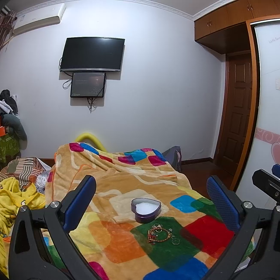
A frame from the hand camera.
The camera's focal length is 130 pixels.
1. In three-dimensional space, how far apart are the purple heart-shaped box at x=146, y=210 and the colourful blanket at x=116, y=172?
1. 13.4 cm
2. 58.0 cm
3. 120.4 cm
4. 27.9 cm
4.
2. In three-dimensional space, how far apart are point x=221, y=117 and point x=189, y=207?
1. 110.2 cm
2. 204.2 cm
2.
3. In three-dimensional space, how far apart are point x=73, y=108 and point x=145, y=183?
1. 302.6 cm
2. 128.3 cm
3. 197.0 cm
2.
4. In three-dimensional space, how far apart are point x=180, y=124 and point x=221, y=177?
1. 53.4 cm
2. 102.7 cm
2.
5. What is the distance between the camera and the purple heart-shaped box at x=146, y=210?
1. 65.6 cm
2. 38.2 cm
2.
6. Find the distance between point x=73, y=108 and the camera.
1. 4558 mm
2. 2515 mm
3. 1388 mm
3.
